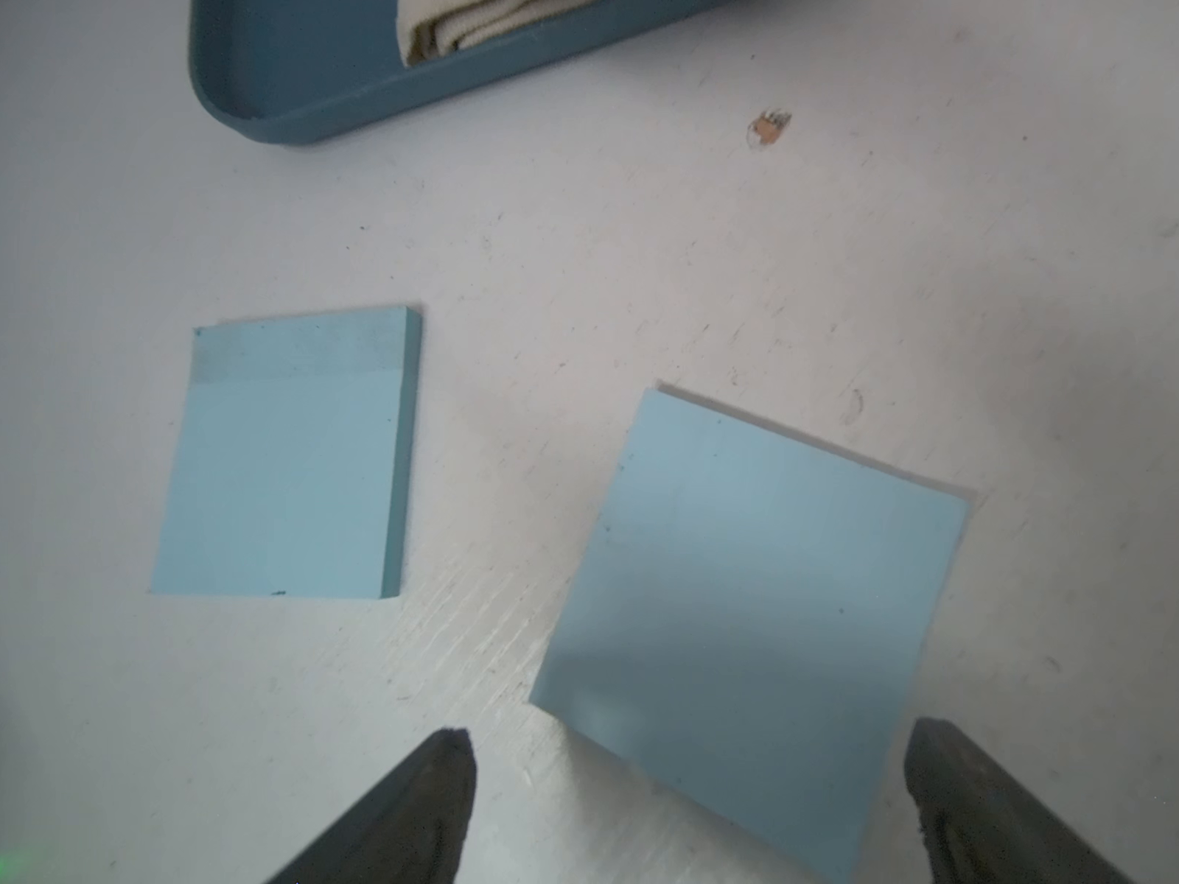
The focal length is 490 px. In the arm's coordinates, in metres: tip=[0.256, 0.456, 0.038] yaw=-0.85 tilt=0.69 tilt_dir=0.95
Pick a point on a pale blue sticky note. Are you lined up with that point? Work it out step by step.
Pale blue sticky note: at (736, 646)
Where the gripper would land if lowered straight down: (676, 712)
Offset right in the image ≈ 0.014 m
Offset up in the image ≈ 0.014 m
Image right, in the arm's axes = (cos(yaw), sin(yaw)) = (cos(-0.85), sin(-0.85)) = (0.660, -0.751)
Image up, in the arm's axes = (-sin(yaw), cos(yaw)) = (0.751, 0.660)
Move = offset right * image right + offset up * image up = 0.014 * (0.660, -0.751) + 0.014 * (0.751, 0.660) = (0.020, -0.001) m
Goal = tip + move = (0.256, 0.456) + (0.020, -0.001) = (0.276, 0.455) m
Length of the move = sqrt(0.020^2 + (-0.001)^2) = 0.02002 m
Lined up (within 0.02 m)? 0.02002 >= 0.02, so no
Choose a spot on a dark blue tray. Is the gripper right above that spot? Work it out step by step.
Dark blue tray: at (299, 71)
Where the gripper would land if lowered straight down: (676, 712)
Offset right in the image ≈ -0.135 m
Offset up in the image ≈ 0.192 m
Image right, in the arm's axes = (cos(yaw), sin(yaw)) = (cos(-0.85), sin(-0.85)) = (0.660, -0.751)
Image up, in the arm's axes = (-sin(yaw), cos(yaw)) = (0.751, 0.660)
Move = offset right * image right + offset up * image up = -0.135 * (0.660, -0.751) + 0.192 * (0.751, 0.660) = (0.055, 0.228) m
Goal = tip + move = (0.256, 0.456) + (0.055, 0.228) = (0.311, 0.684) m
Length of the move = sqrt(0.055^2 + 0.228^2) = 0.235 m
Lined up (within 0.02 m)? 0.235 >= 0.02, so no
